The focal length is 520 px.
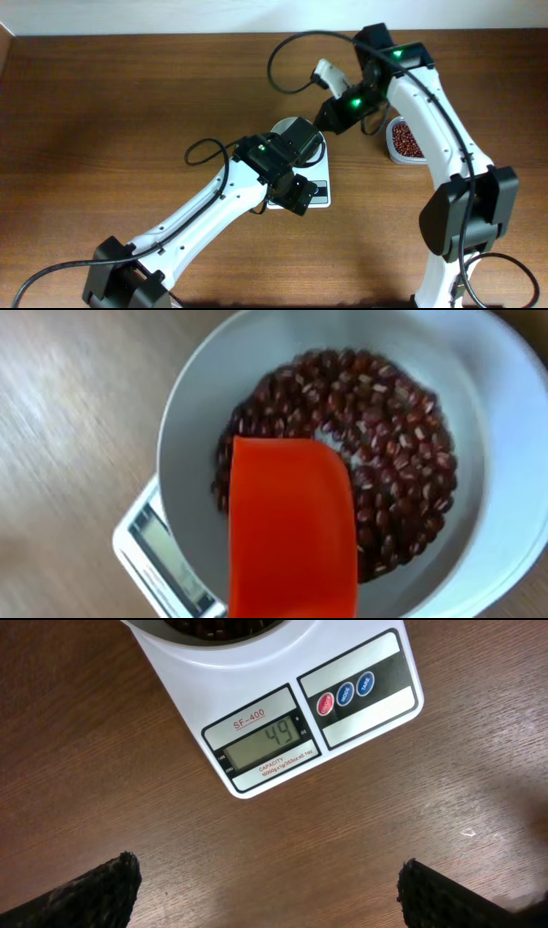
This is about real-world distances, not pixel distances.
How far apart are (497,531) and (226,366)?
12.2 cm

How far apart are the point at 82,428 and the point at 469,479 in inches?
9.73

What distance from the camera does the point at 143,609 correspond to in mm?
312

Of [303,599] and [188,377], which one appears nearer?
[303,599]

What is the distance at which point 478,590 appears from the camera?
0.662 ft

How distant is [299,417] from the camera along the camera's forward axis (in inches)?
8.57

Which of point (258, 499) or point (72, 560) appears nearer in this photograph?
point (258, 499)

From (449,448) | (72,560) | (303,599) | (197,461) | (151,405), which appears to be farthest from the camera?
(72,560)

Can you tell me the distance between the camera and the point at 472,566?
201 mm

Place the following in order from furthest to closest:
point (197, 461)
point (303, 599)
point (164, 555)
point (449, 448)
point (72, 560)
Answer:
point (72, 560), point (164, 555), point (197, 461), point (449, 448), point (303, 599)

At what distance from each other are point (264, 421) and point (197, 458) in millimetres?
33

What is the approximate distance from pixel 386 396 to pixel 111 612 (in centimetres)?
22.4

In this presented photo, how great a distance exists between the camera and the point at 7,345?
362 mm

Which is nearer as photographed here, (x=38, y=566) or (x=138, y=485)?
(x=138, y=485)

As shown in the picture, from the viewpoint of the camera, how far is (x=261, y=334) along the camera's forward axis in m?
0.201

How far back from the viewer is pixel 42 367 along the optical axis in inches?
13.64

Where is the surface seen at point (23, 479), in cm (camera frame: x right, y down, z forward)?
(-17.9, 1.1, 35.5)

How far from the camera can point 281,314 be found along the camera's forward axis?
19.2cm

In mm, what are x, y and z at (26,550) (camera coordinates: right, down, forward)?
(-177, 62, 354)

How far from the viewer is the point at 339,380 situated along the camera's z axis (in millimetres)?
213

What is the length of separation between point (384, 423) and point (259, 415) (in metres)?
0.054

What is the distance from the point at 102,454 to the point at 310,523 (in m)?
0.245

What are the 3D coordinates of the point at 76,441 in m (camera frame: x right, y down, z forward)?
(-0.131, -0.015, 0.334)
